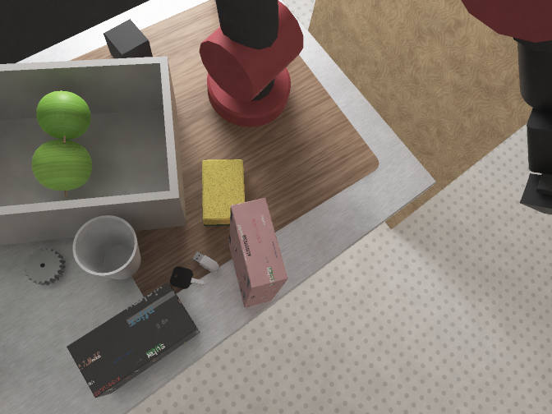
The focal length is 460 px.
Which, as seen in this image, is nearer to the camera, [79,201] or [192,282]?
[79,201]

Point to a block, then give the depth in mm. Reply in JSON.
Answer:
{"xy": [127, 41], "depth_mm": 691}

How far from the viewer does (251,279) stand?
1.533 feet

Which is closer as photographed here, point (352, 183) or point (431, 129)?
point (352, 183)

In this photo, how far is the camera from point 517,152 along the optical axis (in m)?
1.632

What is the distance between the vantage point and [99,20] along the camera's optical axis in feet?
3.666

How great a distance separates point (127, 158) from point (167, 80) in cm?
14.8

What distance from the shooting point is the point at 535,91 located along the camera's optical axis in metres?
0.334

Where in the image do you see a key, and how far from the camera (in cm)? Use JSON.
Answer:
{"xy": [183, 278], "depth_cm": 63.7}

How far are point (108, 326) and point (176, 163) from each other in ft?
0.681

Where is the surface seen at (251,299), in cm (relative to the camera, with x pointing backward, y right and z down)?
(-56.0, -3.0, 11.3)

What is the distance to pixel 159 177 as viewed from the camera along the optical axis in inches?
26.75

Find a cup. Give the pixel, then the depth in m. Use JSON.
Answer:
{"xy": [107, 247], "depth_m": 0.630}

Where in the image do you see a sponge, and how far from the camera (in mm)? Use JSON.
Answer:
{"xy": [221, 190], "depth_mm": 653}

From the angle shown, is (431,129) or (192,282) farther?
(431,129)

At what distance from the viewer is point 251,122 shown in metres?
0.708

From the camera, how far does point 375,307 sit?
1.401m

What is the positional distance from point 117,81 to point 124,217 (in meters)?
0.191

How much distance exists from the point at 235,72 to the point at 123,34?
0.211m

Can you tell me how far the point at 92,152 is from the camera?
681mm

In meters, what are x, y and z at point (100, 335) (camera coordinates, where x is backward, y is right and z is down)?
(-0.534, -0.203, 0.148)
